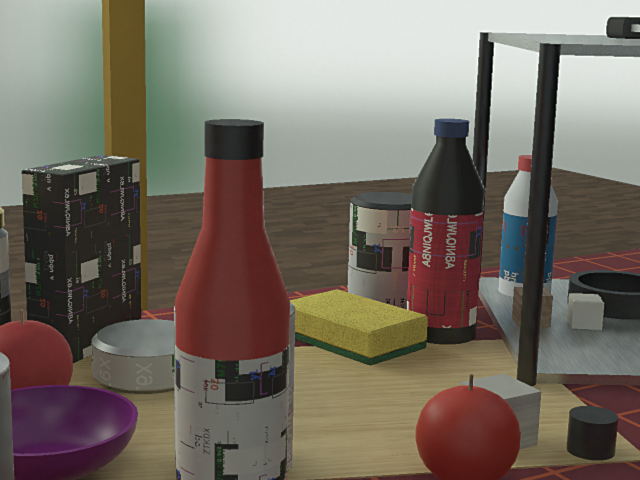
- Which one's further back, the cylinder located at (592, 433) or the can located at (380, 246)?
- The can
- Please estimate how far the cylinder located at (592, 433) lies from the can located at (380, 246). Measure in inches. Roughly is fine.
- 13 inches
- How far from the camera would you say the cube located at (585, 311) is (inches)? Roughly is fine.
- 37 inches
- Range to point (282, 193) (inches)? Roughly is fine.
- 227 inches
